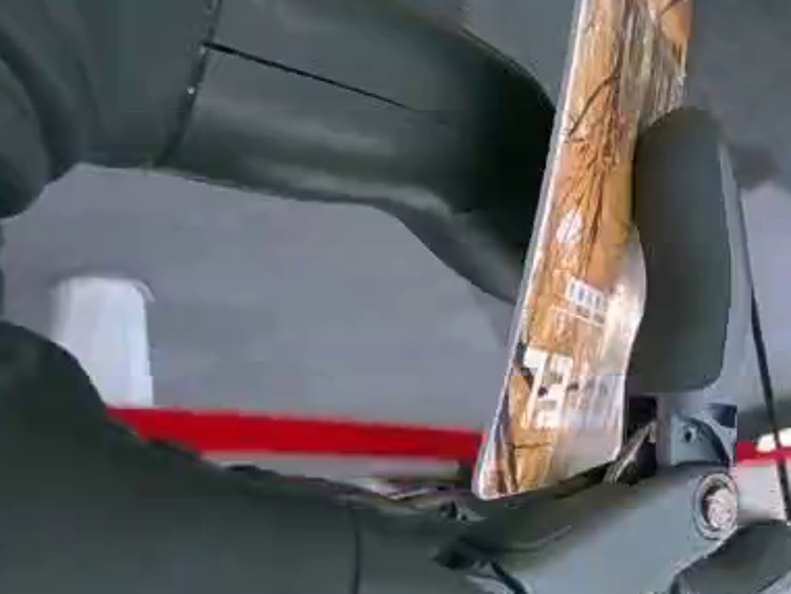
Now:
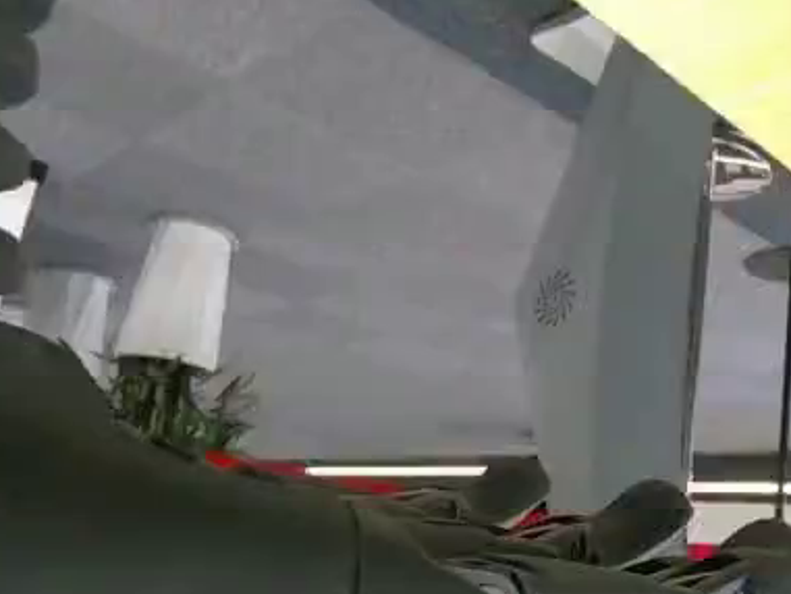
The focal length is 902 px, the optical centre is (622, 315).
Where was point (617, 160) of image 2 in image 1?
[513, 24]
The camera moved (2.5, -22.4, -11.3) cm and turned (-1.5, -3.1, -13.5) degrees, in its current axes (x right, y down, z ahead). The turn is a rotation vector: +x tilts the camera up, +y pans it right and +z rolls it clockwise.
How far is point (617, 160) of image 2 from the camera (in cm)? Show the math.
Match in image 1: (513, 24)
Lens distortion: small
Without the rotation = (513, 24) rotated by (1.5, 3.1, 13.5) degrees = (635, -13)
Disparity in y = -13 − 160 = -173 px
Pixels from centre = -13 − 315 = -328 px
Depth = (focal length × move down − pixels from centre × move ahead) / disparity = (902 × (-22.4) − (-328) × (-11.3)) / (-173) = (-20204.8 − 3706.4) / (-173) = -23911.2 / (-173) = 138.2 cm
